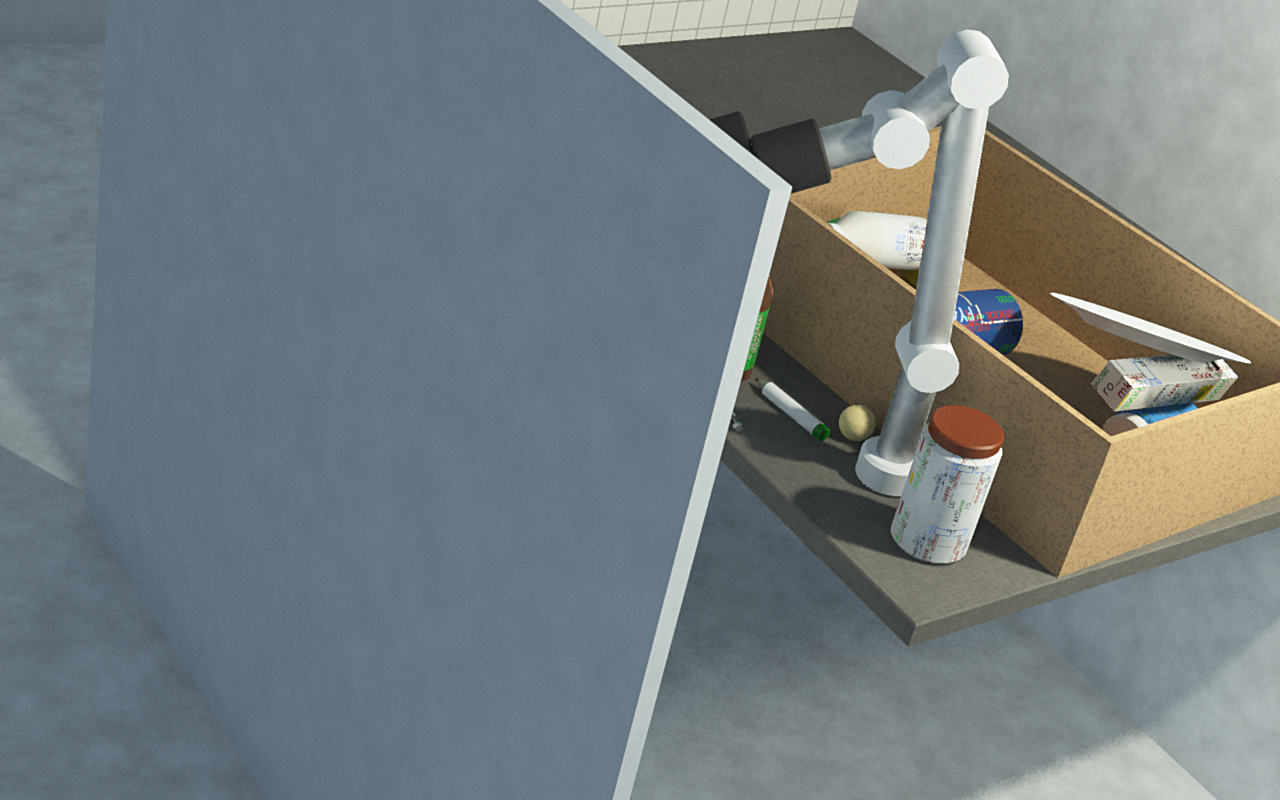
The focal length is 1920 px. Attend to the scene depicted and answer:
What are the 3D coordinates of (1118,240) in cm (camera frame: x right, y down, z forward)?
(57.6, -19.2, 230.9)

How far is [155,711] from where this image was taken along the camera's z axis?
99.00 inches

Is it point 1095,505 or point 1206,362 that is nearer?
point 1095,505

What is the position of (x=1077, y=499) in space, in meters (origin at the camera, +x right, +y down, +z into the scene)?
(0.438, 0.100, 1.921)

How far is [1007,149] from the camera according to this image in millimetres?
2420

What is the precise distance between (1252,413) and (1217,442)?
5.2 cm

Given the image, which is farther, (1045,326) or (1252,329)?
(1045,326)

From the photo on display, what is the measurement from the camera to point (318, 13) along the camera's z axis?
6.320 feet

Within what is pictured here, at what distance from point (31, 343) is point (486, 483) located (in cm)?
160.1

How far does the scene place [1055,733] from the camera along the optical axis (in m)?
2.829

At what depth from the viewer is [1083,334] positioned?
2381 mm

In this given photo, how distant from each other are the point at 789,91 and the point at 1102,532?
3.642ft

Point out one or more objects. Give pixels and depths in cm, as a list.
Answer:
- ball (857, 422): 207.7 cm
- marker (794, 410): 210.6 cm

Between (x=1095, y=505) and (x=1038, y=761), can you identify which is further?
(x=1038, y=761)

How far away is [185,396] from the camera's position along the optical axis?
7.938ft

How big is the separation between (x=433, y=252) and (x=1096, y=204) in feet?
3.005

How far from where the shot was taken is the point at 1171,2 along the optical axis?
2601 millimetres

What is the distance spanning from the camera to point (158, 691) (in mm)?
2546
